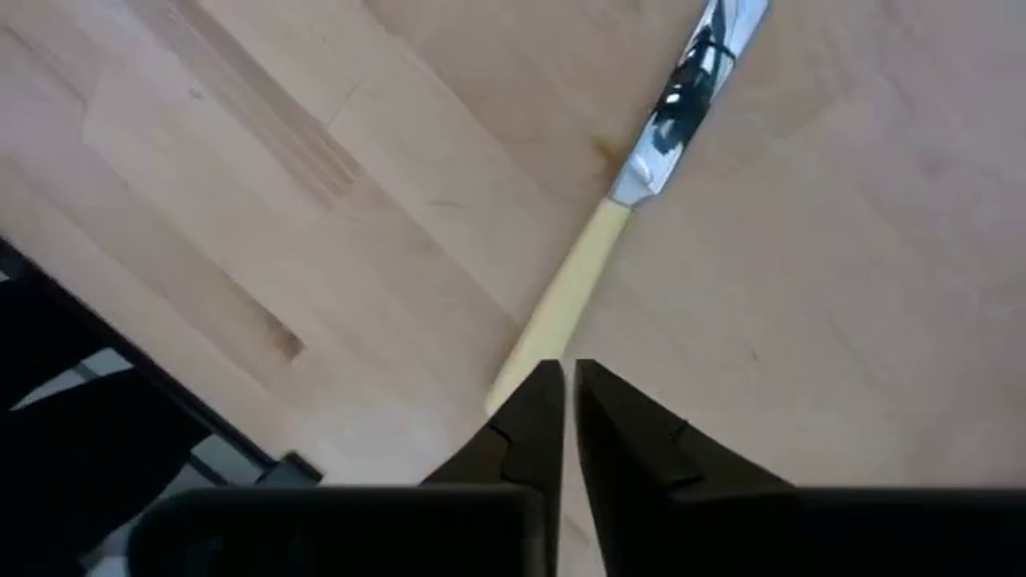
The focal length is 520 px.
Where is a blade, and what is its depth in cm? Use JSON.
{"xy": [707, 74], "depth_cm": 15.5}
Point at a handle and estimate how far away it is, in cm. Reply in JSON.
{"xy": [557, 313], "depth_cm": 20.9}
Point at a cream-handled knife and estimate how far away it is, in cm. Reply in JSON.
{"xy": [725, 42], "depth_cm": 15.0}
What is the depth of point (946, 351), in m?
0.180
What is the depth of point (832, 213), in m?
0.166
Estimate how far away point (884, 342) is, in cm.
18.4
